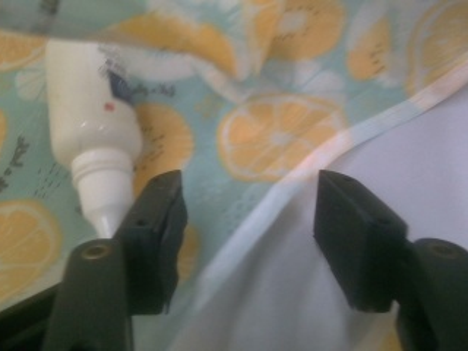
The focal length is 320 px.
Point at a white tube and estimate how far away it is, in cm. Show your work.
Pixel: (88, 127)
Edge pixels: (52, 141), (141, 134)
Apparent size = sqrt((141 - 52)^2 + (141 - 134)^2) = 89 px
Physical size ≈ 3.0 cm
Depth = focal length * physical size / apparent size = 320 * 3.0 / 89 = 10.8 cm
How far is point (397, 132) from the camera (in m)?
0.132
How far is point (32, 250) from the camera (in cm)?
11.2
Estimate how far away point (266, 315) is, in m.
0.101
